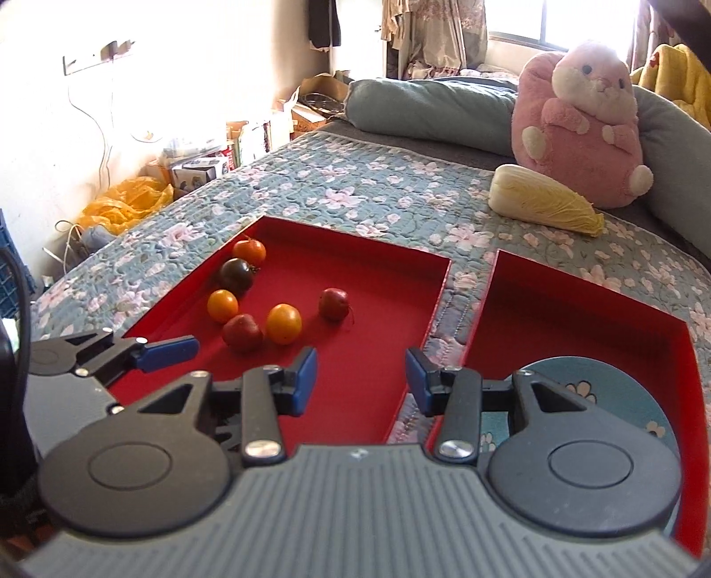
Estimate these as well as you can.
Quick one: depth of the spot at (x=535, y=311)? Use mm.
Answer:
297mm
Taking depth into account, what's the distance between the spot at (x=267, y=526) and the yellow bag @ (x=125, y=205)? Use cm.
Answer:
131.7cm
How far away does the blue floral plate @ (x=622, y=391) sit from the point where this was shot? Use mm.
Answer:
207mm
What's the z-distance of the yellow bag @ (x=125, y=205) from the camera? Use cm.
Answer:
98.2cm
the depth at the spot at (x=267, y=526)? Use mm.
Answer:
37mm
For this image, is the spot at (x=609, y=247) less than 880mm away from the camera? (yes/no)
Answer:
yes
